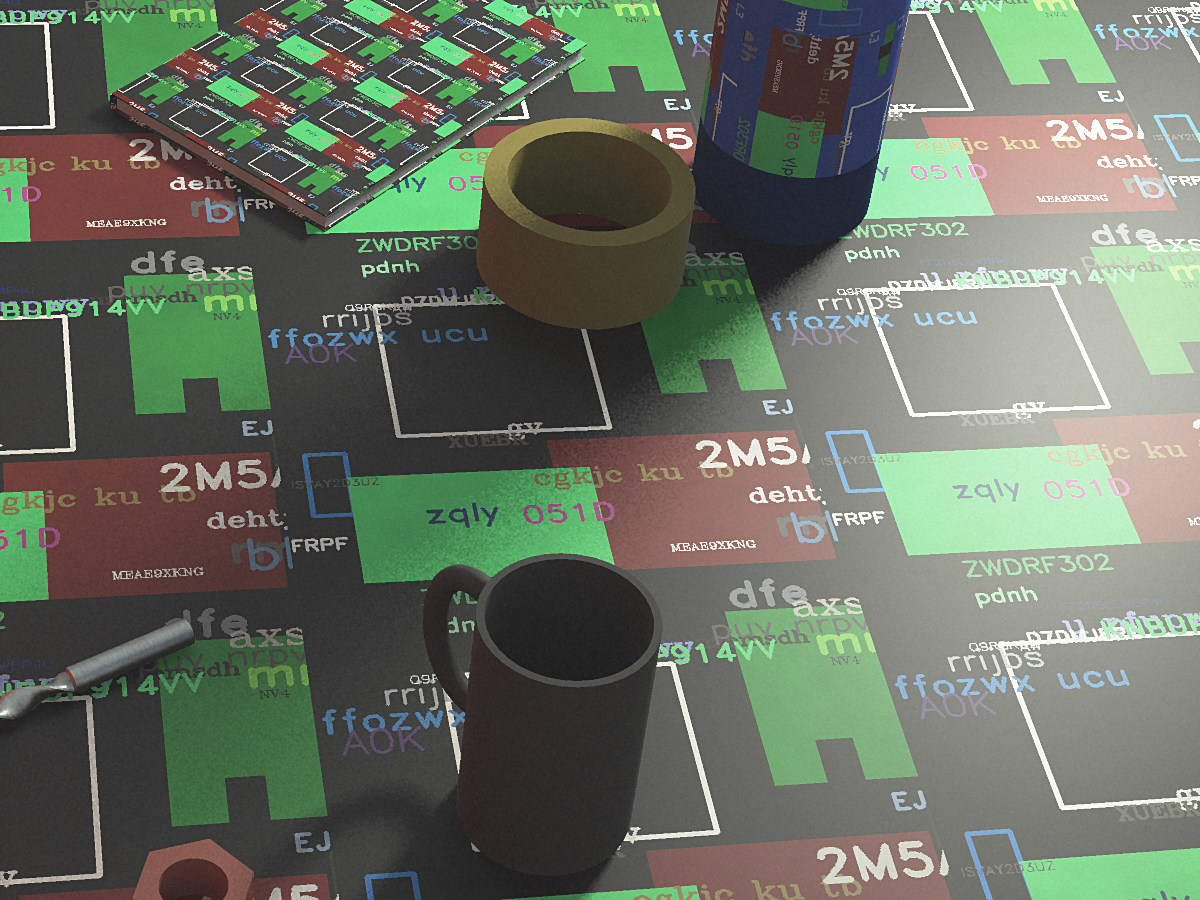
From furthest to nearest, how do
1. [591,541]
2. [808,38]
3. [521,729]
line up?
[808,38]
[591,541]
[521,729]

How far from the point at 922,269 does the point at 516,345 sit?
0.208 meters

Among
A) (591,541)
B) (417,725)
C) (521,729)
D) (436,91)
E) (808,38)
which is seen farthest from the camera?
(436,91)

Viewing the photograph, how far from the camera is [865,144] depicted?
53.06 inches

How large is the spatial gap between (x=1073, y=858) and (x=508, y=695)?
0.241m

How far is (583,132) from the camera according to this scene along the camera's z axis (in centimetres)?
134.1

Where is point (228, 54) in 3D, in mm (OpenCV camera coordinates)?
(-184, -196, 1423)

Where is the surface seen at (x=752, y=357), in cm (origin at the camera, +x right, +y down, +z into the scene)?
(6.9, -4.2, 130.6)

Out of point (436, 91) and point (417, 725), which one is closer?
point (417, 725)

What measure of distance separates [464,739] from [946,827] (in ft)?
0.633

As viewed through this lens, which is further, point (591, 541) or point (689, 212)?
point (689, 212)

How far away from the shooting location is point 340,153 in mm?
1372

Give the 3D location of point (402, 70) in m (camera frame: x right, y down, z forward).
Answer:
(-0.098, -0.189, 1.429)

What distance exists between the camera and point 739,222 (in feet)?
4.494

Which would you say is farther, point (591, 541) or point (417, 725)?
point (591, 541)

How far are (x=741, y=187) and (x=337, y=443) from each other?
249 mm

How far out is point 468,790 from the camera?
1064mm

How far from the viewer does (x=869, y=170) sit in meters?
1.367

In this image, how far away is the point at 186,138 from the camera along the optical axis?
4.508 feet

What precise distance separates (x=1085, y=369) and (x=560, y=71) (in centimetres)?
31.8

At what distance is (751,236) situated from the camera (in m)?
1.371

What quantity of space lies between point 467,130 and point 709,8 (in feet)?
0.594

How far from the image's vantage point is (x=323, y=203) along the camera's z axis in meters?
1.342
